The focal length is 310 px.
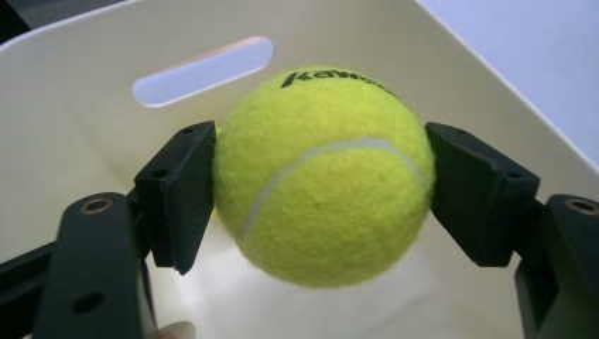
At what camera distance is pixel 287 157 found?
82mm

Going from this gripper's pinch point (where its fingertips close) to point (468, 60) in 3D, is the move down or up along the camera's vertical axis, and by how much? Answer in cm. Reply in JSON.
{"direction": "up", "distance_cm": 3.8}

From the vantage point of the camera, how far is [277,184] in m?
0.083

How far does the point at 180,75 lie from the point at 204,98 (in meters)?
0.125

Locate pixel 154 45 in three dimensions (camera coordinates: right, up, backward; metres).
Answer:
(-0.070, 0.060, -0.147)

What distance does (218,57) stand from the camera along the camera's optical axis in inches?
11.93

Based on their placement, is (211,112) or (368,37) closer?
(368,37)

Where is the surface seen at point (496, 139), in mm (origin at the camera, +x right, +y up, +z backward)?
(78, 12, -121)

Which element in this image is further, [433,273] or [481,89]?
[433,273]

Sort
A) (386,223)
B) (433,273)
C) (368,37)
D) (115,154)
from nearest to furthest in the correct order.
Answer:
1. (386,223)
2. (368,37)
3. (115,154)
4. (433,273)

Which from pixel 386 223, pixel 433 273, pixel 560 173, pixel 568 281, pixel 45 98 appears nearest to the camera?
pixel 568 281

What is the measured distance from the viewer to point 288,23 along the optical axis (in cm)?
17.0

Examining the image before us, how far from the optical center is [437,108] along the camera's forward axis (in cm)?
14.2

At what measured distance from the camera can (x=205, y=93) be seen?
18.6 cm

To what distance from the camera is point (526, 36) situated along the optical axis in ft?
1.069

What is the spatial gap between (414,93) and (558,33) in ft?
0.998

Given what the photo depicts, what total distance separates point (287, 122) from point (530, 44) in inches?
14.25

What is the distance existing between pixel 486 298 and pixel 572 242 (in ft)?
0.486

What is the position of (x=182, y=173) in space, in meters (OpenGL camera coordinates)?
(-0.030, -0.001, -0.080)

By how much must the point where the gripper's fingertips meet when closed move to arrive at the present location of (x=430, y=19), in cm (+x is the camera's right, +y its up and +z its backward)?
(4.9, 5.7, -1.7)

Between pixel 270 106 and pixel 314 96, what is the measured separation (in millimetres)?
13

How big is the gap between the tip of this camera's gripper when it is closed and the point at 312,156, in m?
0.028

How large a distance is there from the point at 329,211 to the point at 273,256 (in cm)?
2.3

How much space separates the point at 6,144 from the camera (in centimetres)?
13.2

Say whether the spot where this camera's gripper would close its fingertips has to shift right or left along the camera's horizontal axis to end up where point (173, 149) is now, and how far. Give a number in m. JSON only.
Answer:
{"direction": "left", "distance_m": 0.042}

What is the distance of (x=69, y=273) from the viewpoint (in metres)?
0.054

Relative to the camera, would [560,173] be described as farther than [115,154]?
No
